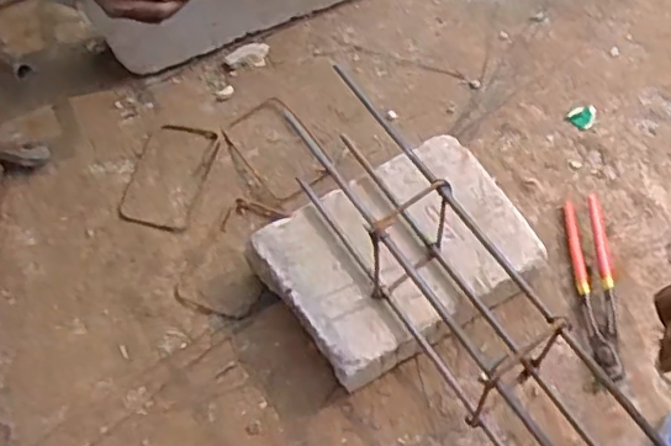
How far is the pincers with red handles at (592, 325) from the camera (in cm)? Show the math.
Endpoints: (588, 197), (621, 380)
True size ≈ 21.8 cm
Size in pixels = √((621 − 588)² + (380 − 197)²) = 186 px
Focal length ≈ 740 px
Depth = focal length × true size ÷ size in pixels = 740 × 21.8 ÷ 186 = 86.7 cm
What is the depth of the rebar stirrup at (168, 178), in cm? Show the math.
Endpoints: (189, 126), (146, 227)
True size ≈ 13.9 cm
Size in pixels = √((189 − 146)² + (227 − 126)²) = 110 px
Depth = focal length × true size ÷ size in pixels = 740 × 13.9 ÷ 110 = 93.5 cm
